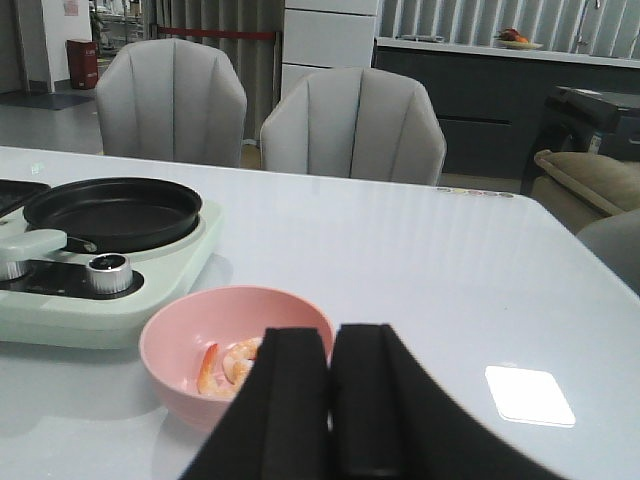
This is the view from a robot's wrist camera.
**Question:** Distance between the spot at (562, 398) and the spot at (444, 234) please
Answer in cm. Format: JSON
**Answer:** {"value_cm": 32.5}

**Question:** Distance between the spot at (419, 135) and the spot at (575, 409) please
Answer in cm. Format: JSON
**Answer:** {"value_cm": 93.4}

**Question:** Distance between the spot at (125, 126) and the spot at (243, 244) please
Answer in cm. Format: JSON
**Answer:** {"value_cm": 124.2}

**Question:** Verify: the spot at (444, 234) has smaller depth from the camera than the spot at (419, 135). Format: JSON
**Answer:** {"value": true}

